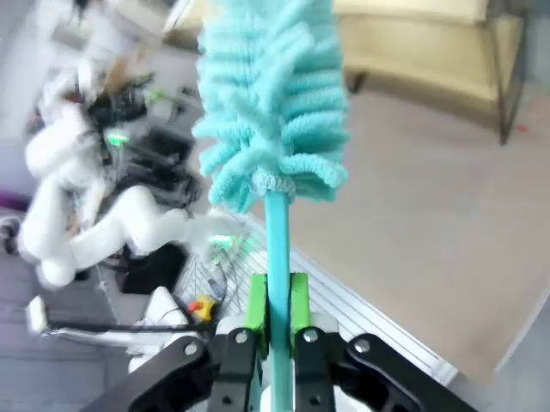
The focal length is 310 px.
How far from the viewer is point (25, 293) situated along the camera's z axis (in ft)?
9.567

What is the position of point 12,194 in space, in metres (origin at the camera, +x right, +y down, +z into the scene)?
(-4.422, -0.290, 3.873)

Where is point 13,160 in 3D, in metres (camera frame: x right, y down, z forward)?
(-4.483, -0.885, 3.897)

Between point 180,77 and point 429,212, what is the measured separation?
330.3 cm

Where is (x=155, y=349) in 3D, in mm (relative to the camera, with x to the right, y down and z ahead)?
(-509, 589, 1162)

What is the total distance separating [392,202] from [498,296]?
0.303 m

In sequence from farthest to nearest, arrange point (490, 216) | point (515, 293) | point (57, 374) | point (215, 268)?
point (57, 374), point (215, 268), point (490, 216), point (515, 293)

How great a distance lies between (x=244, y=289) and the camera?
1060 mm

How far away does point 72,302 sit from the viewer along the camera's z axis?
348.4cm

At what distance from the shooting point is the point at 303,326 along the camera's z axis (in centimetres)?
11.6

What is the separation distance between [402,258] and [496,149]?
0.302 meters

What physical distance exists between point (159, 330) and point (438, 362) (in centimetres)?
66.2

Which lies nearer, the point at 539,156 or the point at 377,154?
the point at 539,156

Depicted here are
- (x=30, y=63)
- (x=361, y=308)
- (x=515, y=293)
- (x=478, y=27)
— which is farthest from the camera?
(x=30, y=63)

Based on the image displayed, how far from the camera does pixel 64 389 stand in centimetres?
246.2

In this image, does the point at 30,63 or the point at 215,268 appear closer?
the point at 215,268

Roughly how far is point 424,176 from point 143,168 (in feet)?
8.258

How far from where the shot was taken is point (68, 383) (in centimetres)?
257.0

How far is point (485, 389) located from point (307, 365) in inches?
59.97

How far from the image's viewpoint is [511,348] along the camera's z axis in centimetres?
40.9

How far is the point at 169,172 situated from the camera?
2589 millimetres

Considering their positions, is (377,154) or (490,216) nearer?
(490,216)

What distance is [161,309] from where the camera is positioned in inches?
46.77
